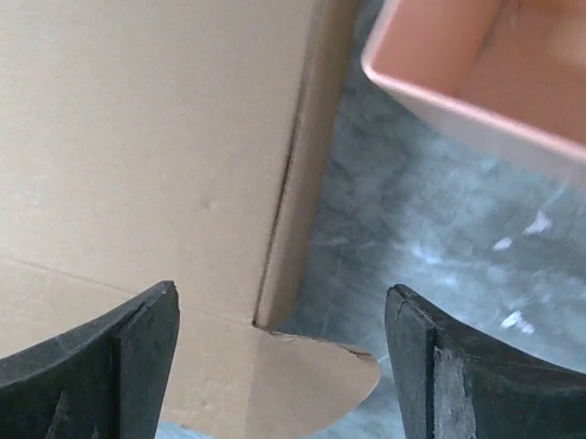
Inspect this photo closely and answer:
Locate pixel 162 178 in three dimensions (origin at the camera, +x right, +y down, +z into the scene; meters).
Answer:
(-0.059, -0.019, 0.212)

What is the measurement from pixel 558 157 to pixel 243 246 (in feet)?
0.402

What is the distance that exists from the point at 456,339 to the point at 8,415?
0.256 ft

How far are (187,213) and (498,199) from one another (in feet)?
0.442

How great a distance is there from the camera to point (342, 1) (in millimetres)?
211

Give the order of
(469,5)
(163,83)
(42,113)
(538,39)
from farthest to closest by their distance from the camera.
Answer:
(42,113), (163,83), (538,39), (469,5)

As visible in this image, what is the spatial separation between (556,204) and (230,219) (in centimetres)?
13.5

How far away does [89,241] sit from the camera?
22.1cm

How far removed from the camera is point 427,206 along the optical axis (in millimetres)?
212

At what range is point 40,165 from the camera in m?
0.233

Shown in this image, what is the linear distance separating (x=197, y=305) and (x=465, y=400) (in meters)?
0.146

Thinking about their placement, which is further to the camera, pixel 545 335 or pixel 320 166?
pixel 320 166

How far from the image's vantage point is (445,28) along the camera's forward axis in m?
0.163

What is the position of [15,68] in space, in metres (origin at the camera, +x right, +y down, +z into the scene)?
(-0.143, -0.078, 0.243)

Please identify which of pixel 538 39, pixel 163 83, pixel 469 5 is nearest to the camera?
pixel 469 5

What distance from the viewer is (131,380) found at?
10.6 cm

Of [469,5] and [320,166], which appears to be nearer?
[469,5]

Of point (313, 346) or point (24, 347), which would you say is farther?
point (24, 347)

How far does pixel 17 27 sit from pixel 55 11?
0.081 ft

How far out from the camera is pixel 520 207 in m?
0.192

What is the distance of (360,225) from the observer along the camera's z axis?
229 millimetres

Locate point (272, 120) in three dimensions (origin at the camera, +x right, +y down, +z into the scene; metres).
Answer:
(-0.008, -0.042, 0.199)

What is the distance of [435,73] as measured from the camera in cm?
17.4
